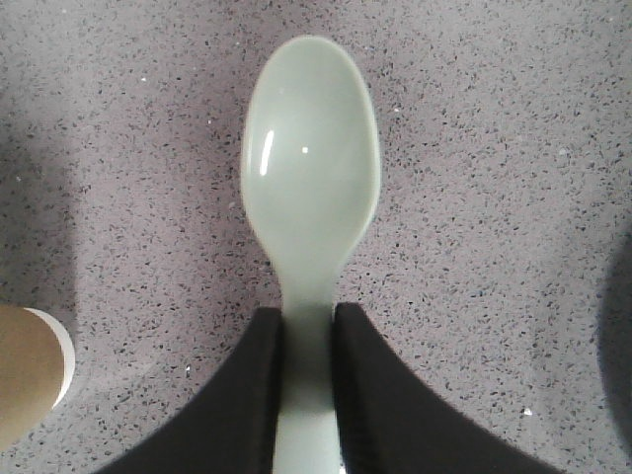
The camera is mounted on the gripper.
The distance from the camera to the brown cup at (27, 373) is 8.1 in.
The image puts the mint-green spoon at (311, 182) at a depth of 5.1 in.
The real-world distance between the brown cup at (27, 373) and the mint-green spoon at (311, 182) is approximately 6.2 in.
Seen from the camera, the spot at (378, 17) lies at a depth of 10.9 in.
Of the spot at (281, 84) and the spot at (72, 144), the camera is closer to the spot at (281, 84).
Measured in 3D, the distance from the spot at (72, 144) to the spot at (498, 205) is 9.2 in.
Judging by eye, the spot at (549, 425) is 9.9 in from the camera.
